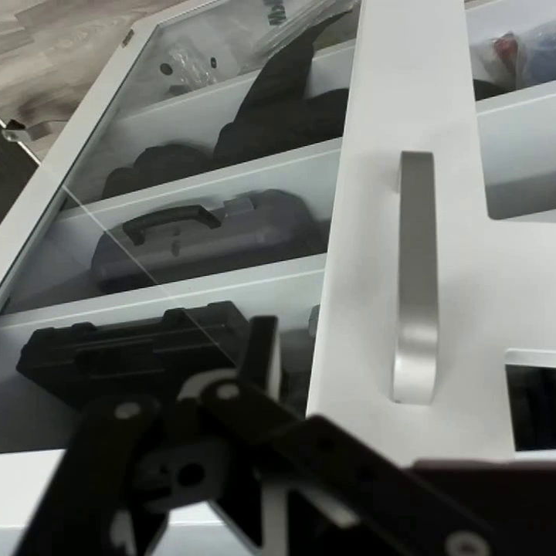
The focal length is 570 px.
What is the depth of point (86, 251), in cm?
88.3
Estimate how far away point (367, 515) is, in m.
0.08
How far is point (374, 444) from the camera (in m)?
0.17
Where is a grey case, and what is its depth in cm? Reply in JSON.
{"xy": [188, 242], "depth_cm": 78.7}
